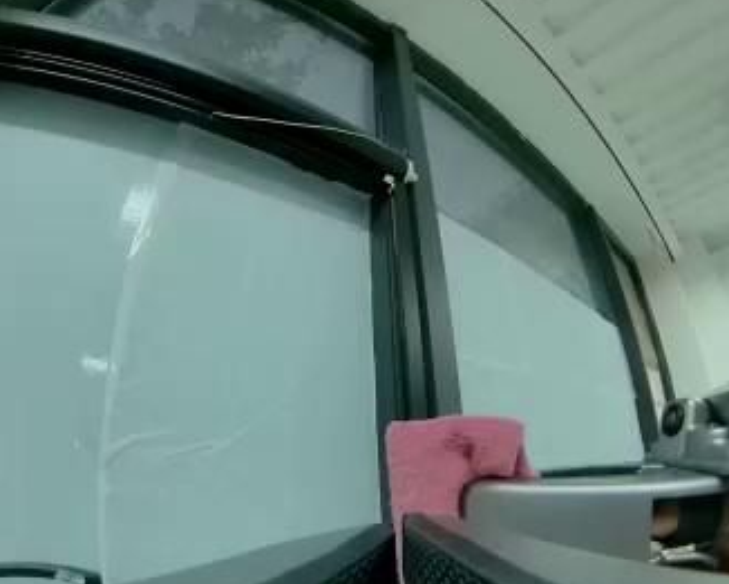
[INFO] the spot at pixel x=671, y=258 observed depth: 2.3 metres
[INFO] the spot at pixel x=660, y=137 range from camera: 1.6 metres
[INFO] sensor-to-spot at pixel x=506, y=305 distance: 1.0 metres
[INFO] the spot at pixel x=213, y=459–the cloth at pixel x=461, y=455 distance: 0.4 metres
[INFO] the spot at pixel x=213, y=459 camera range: 0.4 metres
